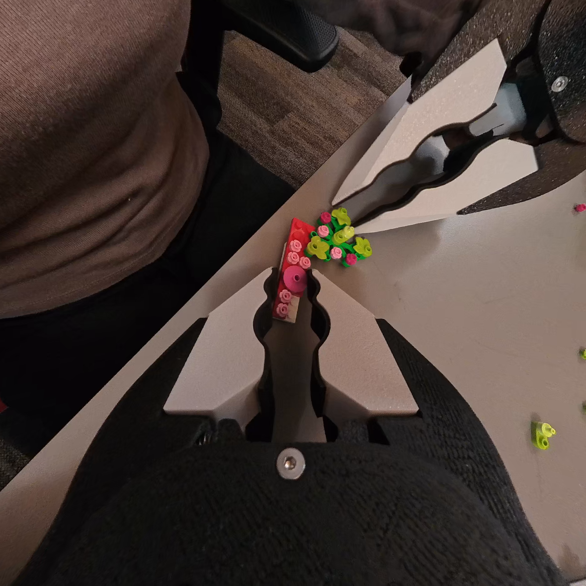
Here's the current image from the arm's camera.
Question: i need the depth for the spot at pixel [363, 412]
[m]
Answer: About 0.06 meters

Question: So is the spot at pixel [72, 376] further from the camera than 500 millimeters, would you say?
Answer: No

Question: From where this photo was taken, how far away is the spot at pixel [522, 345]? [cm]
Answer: About 18 centimeters

